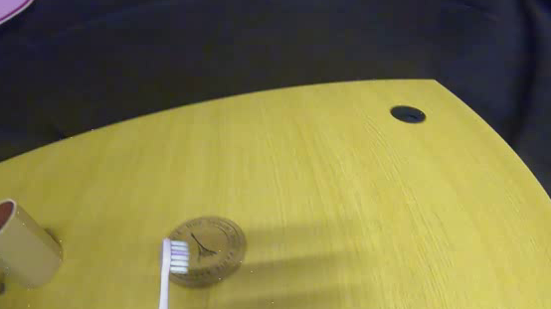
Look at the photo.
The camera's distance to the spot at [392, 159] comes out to 0.387m.
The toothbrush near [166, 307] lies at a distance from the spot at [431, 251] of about 0.250m.
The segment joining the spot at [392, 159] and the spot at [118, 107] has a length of 0.448m.
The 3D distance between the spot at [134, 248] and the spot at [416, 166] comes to 0.352m.
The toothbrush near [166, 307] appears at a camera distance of 0.144m.
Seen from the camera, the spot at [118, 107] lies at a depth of 0.521m.
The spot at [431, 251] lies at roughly 0.274m from the camera.
